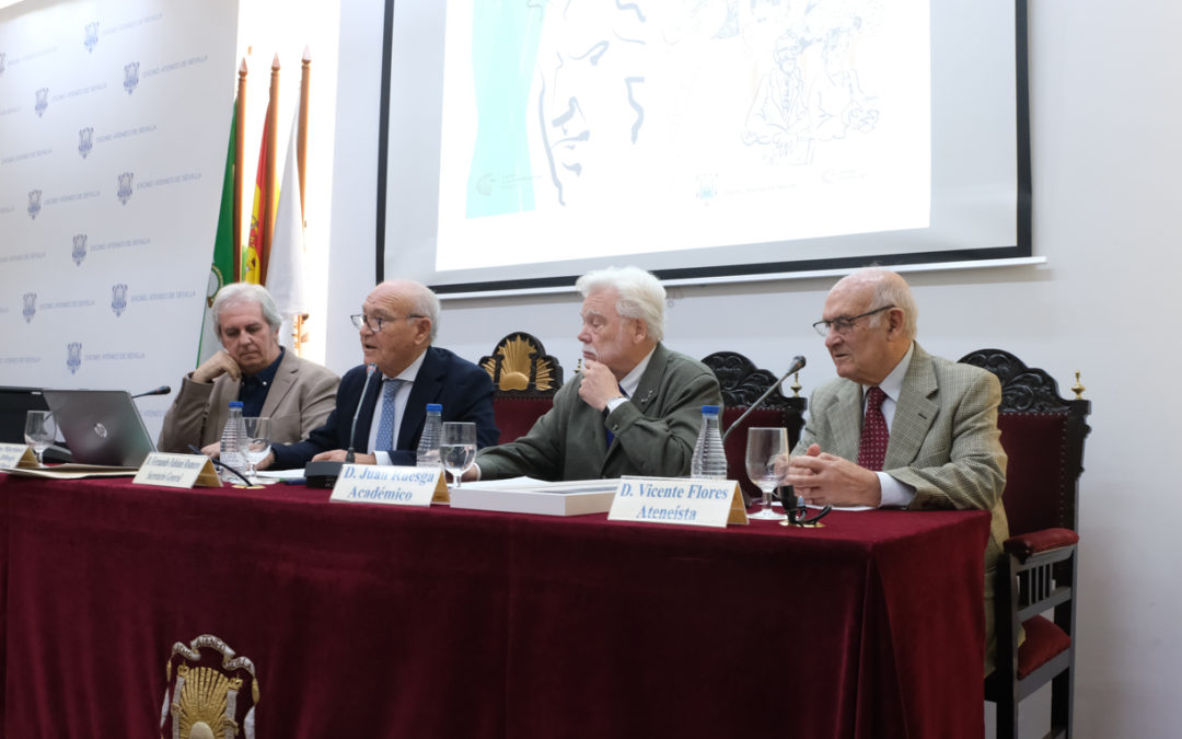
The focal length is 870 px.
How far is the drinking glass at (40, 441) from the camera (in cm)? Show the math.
Opposite edges: (47, 410), (39, 466)
Real size ~ 13.0 cm
Apparent size = sqrt((47 - 39)**2 + (466 - 410)**2) = 57 px
Distance = focal length * real size / apparent size = 870 * 13.0 / 57 = 198.4 cm
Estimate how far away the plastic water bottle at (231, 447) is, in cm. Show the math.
Opposite edges: (232, 401), (233, 483)
Real size ~ 16.9 cm
Apparent size = sqrt((233 - 232)**2 + (483 - 401)**2) = 82 px
Distance = focal length * real size / apparent size = 870 * 16.9 / 82 = 179.3 cm
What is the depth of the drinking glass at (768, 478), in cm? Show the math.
Opposite edges: (766, 427), (766, 519)
Real size ~ 14.0 cm
Apparent size = 519 - 427 = 92 px
Distance = focal length * real size / apparent size = 870 * 14.0 / 92 = 132.4 cm
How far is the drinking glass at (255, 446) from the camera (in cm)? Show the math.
Opposite edges: (253, 417), (255, 475)
Real size ~ 11.8 cm
Apparent size = sqrt((255 - 253)**2 + (475 - 417)**2) = 58 px
Distance = focal length * real size / apparent size = 870 * 11.8 / 58 = 177.0 cm
